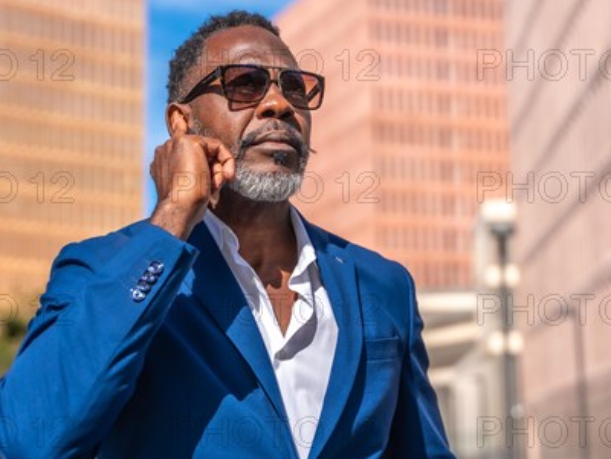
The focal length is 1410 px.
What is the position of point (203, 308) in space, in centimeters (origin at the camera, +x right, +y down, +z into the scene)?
(-19, 15, 269)

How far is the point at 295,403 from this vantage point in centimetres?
268

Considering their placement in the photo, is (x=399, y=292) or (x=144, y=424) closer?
(x=144, y=424)

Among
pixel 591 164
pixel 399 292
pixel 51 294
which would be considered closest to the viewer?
pixel 51 294

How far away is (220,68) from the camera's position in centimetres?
293

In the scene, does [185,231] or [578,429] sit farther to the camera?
[578,429]

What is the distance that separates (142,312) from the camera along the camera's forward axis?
7.99 feet

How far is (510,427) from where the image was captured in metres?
18.3

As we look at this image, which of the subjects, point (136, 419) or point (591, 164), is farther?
point (591, 164)

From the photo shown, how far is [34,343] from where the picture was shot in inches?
98.3

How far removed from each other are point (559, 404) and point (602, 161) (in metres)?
18.3

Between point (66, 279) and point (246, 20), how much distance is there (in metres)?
0.80

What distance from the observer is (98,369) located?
2387 mm

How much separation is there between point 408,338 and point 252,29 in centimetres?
74

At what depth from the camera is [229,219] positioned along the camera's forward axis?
9.68 ft

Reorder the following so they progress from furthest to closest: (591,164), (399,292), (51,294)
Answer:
(591,164), (399,292), (51,294)

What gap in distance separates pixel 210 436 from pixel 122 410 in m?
0.17

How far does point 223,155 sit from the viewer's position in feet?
8.85

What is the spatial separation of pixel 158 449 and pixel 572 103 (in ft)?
226

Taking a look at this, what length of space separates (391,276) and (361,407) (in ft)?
1.46

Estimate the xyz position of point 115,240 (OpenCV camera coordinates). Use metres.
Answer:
(-0.36, 0.02, 2.65)

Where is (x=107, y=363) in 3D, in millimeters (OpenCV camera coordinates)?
(-336, 227, 2391)

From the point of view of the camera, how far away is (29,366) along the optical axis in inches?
97.0
